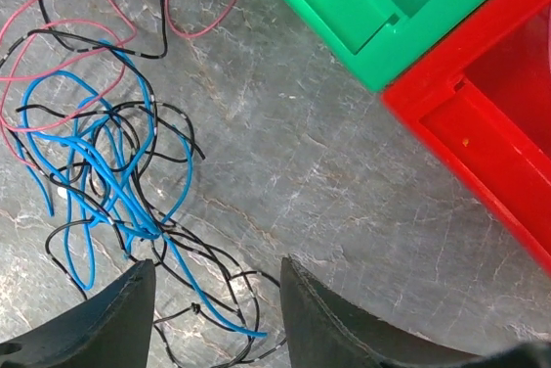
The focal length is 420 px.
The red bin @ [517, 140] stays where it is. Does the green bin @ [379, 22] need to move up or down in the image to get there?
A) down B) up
A)
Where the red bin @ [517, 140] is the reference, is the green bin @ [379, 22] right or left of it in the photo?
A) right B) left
B)
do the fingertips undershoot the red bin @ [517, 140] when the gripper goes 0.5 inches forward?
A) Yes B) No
A)
